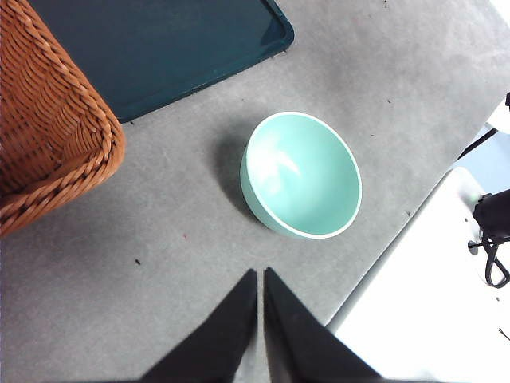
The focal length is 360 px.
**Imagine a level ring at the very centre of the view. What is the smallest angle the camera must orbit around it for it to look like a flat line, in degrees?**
58°

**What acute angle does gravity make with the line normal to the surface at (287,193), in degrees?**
13°

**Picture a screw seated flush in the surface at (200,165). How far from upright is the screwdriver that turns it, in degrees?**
0°

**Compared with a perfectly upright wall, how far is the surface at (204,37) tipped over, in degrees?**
89°

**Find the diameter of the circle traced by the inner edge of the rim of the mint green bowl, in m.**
0.114 meters

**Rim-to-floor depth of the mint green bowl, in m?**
0.054 meters

